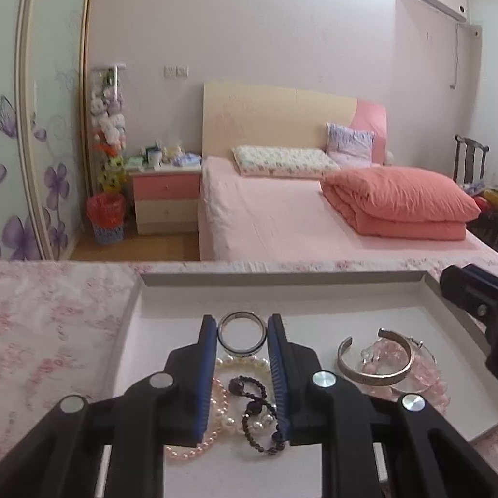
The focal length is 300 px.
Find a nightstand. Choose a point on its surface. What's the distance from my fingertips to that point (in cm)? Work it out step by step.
Where the fingertips would meet: at (241, 329), depth: about 13.1 cm
Nightstand: at (166, 192), depth: about 185.4 cm
Forward = object depth - fingertip depth = 185.4 - 13.1 = 172.3 cm
Right of the fingertips: about -48.9 cm
Down from the fingertips: about -41.5 cm
Distance = sqrt(forward^2 + right^2 + down^2) = sqrt(172.3^2 + (-48.9)^2 + (-41.5)^2) = 183.8 cm
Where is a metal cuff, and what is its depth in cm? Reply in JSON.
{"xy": [362, 378], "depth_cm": 20.1}
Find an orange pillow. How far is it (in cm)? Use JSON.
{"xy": [389, 192], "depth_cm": 110.0}
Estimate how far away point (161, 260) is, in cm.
171.7
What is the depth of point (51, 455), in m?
0.04
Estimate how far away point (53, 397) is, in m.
0.17
